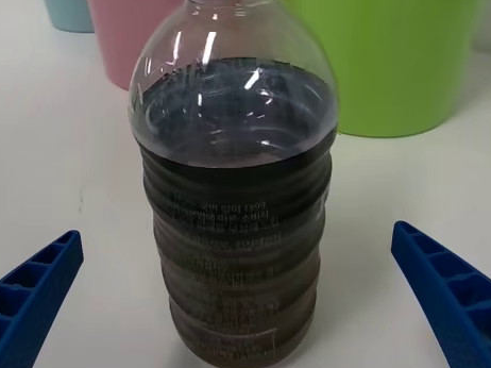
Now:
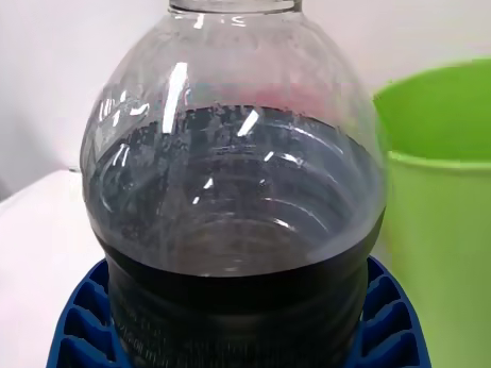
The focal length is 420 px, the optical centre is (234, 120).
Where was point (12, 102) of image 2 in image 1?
out of view
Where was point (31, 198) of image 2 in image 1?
out of view
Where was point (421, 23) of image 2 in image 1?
out of view
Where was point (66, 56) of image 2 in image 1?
out of view
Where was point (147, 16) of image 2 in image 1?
out of view
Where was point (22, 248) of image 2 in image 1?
out of view
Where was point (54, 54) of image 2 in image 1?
out of view
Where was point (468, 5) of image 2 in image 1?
out of view
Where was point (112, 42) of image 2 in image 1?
out of view
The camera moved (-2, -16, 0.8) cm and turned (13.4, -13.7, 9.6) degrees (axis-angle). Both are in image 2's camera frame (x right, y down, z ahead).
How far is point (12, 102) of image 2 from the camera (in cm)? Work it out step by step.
Match in image 1: out of view, so can't triangulate
Estimated depth: about 107.2 cm
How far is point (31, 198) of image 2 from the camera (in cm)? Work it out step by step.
Match in image 1: out of view, so can't triangulate
Estimated depth: about 100.3 cm
